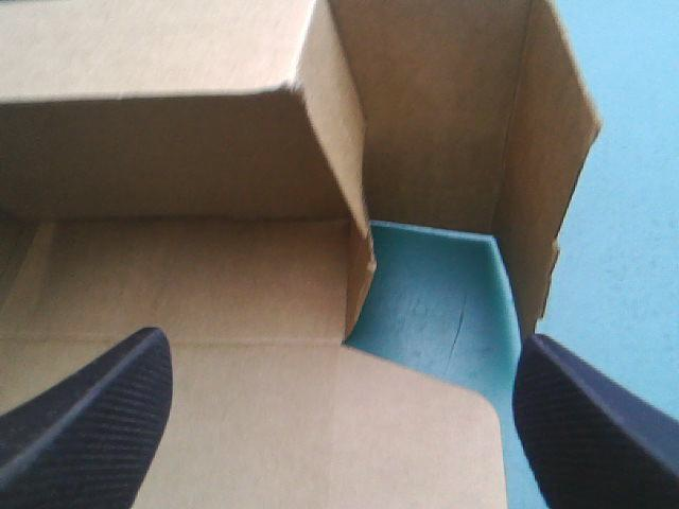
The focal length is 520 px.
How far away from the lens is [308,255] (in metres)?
0.40

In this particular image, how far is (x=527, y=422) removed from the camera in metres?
0.11

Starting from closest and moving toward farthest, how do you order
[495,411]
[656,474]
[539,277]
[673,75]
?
[656,474] → [539,277] → [495,411] → [673,75]

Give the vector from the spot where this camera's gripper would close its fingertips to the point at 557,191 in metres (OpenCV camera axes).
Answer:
(0.099, -0.050, 0.120)

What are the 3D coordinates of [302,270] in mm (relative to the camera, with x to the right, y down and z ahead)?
(-26, 31, 392)

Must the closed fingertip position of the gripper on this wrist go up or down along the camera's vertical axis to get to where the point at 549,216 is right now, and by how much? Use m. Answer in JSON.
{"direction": "up", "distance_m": 0.038}

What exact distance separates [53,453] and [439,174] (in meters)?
0.29

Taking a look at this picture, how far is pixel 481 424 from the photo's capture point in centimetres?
32.0

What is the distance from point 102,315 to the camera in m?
0.40

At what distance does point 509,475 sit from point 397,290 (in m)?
0.13

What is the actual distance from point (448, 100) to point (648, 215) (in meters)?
0.19

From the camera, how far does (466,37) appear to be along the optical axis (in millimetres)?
260

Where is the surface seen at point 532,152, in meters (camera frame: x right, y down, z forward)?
(0.099, -0.040, 0.268)

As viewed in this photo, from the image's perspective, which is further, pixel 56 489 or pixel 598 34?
pixel 598 34

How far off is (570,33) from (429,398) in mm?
364

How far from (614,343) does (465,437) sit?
11.4 centimetres

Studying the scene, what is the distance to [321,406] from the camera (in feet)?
1.11

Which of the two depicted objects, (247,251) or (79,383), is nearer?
(79,383)

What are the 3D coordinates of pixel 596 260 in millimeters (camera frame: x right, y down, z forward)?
(180, 21, 367)

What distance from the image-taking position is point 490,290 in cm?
36.5

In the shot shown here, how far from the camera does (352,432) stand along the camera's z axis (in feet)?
1.07

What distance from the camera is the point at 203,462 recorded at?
1.077 ft

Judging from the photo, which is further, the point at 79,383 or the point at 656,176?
the point at 656,176

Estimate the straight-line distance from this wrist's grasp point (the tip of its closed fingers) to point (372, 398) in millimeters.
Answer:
228

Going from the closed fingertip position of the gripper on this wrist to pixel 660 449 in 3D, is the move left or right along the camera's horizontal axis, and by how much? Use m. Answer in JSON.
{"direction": "right", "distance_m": 0.045}

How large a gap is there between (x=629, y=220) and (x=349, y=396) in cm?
23.5

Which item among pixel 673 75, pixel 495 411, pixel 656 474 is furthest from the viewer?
pixel 673 75
